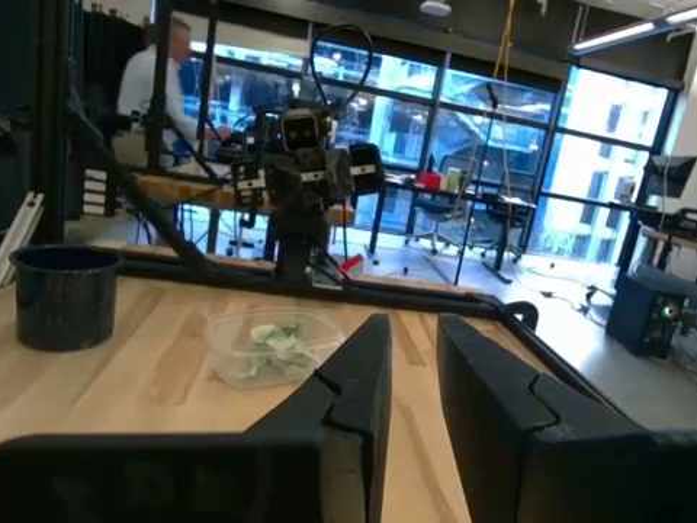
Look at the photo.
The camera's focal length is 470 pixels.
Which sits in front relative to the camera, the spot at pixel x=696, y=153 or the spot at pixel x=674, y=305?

spot at pixel x=674, y=305

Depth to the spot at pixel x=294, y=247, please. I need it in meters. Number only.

0.76

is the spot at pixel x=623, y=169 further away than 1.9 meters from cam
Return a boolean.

true

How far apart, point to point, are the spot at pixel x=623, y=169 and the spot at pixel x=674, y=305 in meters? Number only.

2.04

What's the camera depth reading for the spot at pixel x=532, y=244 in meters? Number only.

4.86

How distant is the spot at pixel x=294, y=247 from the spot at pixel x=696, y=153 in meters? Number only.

5.08

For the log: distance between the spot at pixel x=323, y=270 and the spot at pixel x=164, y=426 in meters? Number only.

0.42

